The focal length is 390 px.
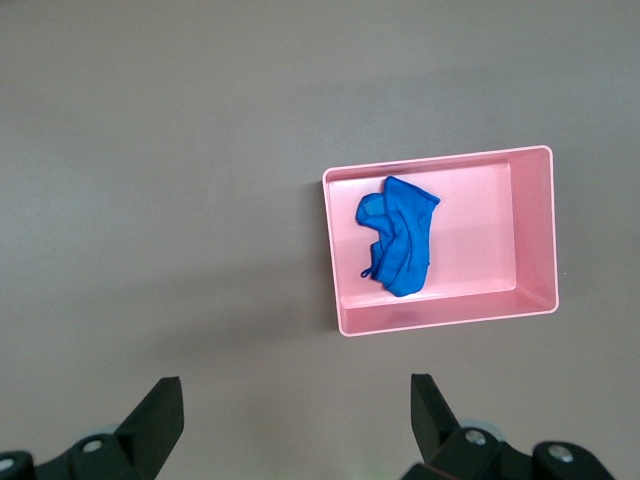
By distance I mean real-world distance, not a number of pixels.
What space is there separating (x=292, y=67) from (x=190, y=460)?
0.703 m

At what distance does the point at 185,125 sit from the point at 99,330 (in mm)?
380

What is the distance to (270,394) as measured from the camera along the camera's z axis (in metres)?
0.678

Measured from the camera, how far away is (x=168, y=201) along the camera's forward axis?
0.635 m

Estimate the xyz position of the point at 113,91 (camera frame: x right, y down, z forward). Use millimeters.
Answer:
(-334, -240, 613)

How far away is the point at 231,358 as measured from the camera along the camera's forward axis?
669 mm

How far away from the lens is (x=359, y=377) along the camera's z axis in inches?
26.58

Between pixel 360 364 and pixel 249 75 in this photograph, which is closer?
pixel 249 75

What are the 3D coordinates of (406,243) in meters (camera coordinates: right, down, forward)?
(0.132, 0.003, 0.611)

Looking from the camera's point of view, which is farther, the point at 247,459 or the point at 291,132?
the point at 247,459

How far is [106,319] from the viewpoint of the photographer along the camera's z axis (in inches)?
25.96

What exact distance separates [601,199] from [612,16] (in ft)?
0.935

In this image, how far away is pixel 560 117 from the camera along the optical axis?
62.1cm

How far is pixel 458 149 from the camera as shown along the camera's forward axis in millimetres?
627

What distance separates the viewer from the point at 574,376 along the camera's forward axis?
677mm

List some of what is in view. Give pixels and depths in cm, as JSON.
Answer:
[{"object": "bin", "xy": [490, 230], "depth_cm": 64.2}]

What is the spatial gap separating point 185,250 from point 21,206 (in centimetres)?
28.0

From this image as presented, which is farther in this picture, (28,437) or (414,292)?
(28,437)
